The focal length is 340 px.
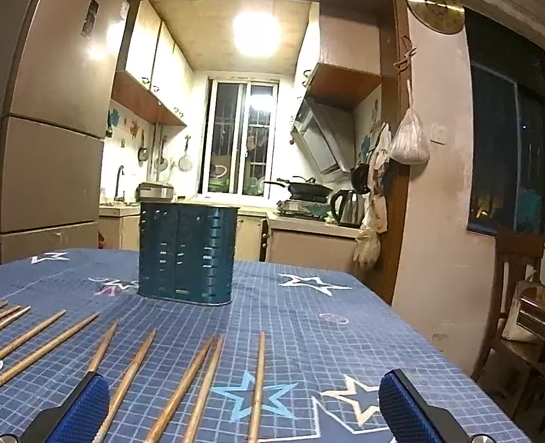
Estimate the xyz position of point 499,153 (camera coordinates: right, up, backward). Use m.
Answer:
(1.244, 0.423, -1.508)

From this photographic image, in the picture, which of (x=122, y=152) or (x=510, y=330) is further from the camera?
(x=122, y=152)

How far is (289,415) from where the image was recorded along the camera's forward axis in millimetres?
210

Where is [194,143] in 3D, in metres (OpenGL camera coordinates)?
(-0.834, 0.874, -3.540)

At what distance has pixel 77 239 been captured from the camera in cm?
112.0

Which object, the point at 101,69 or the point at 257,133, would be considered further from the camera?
the point at 257,133

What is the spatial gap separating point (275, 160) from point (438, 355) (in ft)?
11.256

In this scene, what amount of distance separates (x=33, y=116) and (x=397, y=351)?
43.26 inches

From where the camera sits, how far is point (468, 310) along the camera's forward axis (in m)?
1.462

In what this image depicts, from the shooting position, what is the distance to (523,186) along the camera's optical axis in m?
1.554

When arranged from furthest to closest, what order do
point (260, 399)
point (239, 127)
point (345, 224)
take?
point (239, 127), point (345, 224), point (260, 399)

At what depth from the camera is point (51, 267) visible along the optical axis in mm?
568

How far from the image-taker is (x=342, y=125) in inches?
90.61

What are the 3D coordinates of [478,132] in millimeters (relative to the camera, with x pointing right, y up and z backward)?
(1079, 506, -1473)

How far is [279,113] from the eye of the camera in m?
3.630

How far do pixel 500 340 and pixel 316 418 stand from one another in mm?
1612

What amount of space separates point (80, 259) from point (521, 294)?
1.171m

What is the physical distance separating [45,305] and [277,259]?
1.384m

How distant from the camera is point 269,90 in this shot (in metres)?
3.639

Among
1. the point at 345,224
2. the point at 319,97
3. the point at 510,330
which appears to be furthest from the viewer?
the point at 319,97

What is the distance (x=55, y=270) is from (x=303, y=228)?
4.212ft

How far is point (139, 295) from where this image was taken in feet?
1.508
